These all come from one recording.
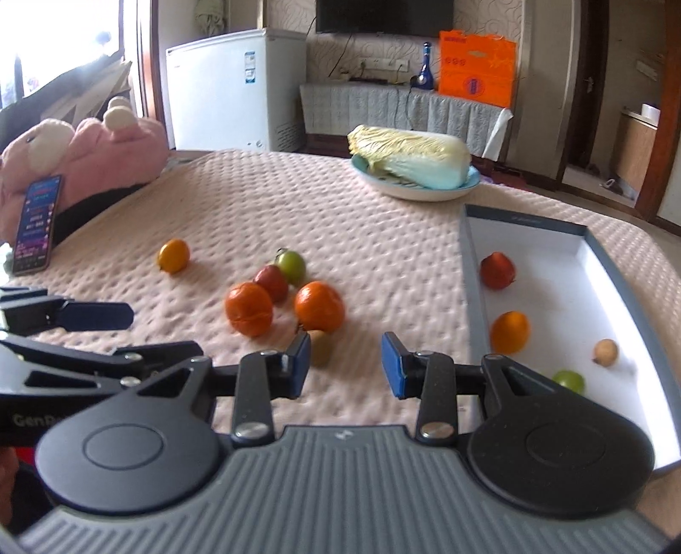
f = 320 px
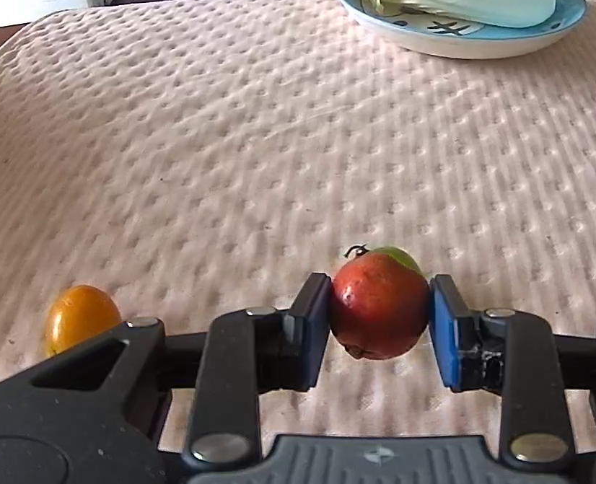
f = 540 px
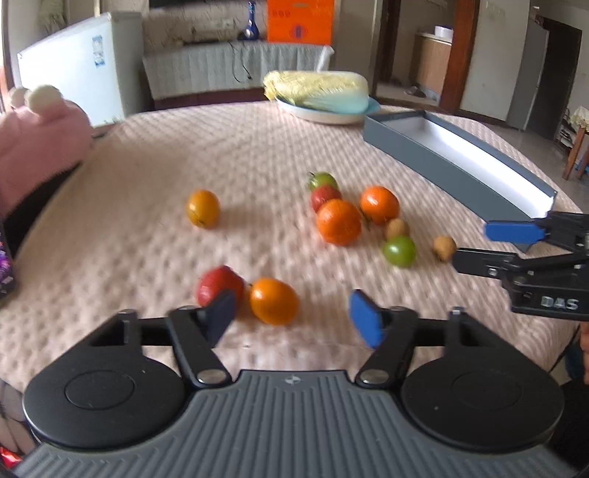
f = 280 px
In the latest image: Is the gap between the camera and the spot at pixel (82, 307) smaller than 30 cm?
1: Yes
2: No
1
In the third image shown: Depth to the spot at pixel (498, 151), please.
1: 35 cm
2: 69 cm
1
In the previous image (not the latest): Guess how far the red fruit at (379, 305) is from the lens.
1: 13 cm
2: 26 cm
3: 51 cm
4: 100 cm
1
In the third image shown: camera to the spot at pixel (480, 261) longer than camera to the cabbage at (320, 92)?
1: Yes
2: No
2
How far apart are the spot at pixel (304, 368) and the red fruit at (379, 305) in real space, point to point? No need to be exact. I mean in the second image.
3 cm
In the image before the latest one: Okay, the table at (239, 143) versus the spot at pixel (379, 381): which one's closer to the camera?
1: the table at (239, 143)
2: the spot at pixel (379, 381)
2
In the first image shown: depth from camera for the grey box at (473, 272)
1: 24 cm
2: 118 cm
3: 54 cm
1
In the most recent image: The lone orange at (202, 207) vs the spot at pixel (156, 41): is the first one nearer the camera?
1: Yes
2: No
1
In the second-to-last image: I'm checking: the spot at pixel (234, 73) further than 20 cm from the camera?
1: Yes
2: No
1
